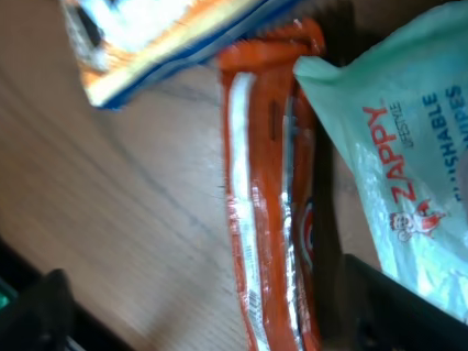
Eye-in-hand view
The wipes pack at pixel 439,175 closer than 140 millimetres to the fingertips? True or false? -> true
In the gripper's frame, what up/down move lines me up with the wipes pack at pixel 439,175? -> 24 millimetres up
